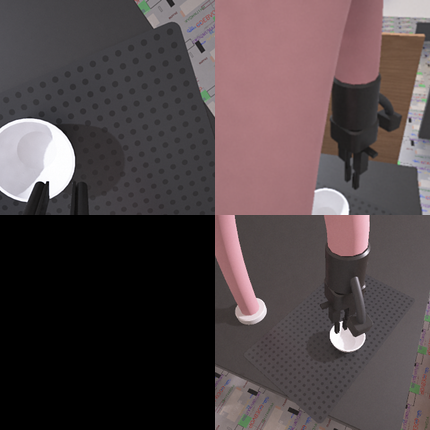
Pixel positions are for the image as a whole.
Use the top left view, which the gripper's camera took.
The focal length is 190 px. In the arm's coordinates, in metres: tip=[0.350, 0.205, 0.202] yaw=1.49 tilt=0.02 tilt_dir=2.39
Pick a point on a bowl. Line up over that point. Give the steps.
Bowl: pixel (29, 158)
Where the gripper would land: (70, 128)
Gap right in the picture ≈ -0.050 m
Gap up in the picture ≈ -0.037 m
Picture right, in the arm's axes = (cos(yaw), sin(yaw)) = (cos(1.49), sin(1.49)) = (0.081, 0.997)
Picture up, in the arm's axes = (-sin(yaw), cos(yaw)) = (-0.997, 0.081)
Move = gap right * picture right + gap up * picture up = -0.050 * (0.081, 0.997) + (-0.037) * (-0.997, 0.081) = (0.033, -0.053) m
Target = tip + move = (0.350, 0.205) + (0.033, -0.053) = (0.383, 0.152) m
Length of the move = sqrt(0.033^2 + (-0.053)^2) = 0.062 m
Already lined up (within 0.02 m)? 0.062 >= 0.02, so no
